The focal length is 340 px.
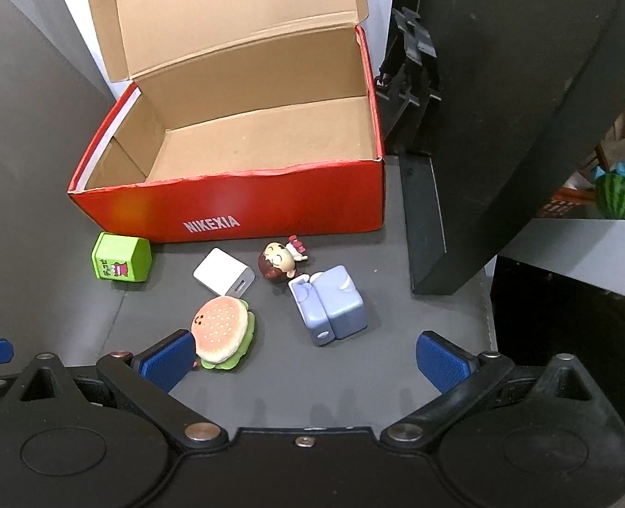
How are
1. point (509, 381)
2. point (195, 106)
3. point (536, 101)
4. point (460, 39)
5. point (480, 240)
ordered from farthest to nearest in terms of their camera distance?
1. point (195, 106)
2. point (460, 39)
3. point (480, 240)
4. point (536, 101)
5. point (509, 381)

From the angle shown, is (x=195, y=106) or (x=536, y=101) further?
(x=195, y=106)

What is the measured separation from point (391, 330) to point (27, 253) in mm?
384

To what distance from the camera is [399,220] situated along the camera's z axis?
33.3cm

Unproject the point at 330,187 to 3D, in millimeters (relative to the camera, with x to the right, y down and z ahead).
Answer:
(14, -51, 266)

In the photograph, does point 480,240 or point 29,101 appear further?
point 29,101

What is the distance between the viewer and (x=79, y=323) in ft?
1.106

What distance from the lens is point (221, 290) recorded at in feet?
1.005

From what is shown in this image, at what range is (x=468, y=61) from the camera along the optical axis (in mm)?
239

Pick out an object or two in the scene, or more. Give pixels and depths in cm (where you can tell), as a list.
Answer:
- open red shoebox [249,208]: 29.8 cm
- black clip stand [411,51]: 25.2 cm
- white charger [224,272]: 31.7 cm
- lilac block toy [332,305]: 25.0 cm
- big black panel [503,83]: 19.0 cm
- watermelon toy [623,194]

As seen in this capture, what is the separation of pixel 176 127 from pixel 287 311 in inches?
13.78

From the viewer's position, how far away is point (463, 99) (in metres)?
0.257

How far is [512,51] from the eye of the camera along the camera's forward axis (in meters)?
0.171

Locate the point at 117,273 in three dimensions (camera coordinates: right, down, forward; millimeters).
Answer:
(-208, 22, 328)

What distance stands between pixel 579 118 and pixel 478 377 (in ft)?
0.372

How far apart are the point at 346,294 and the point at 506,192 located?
13.8cm

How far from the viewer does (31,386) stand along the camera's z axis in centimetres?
6.1

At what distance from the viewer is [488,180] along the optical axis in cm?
22.2
